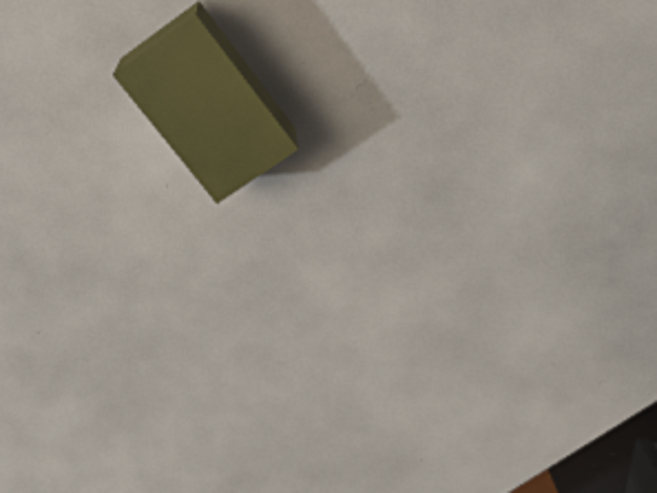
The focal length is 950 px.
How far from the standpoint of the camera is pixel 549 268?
39.0 cm

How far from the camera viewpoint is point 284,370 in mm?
402

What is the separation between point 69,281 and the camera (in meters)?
0.377

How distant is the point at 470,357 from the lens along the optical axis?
0.406 meters

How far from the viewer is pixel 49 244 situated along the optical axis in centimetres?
36.9

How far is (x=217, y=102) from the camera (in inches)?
12.79

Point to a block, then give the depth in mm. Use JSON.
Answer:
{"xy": [206, 102], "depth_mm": 324}
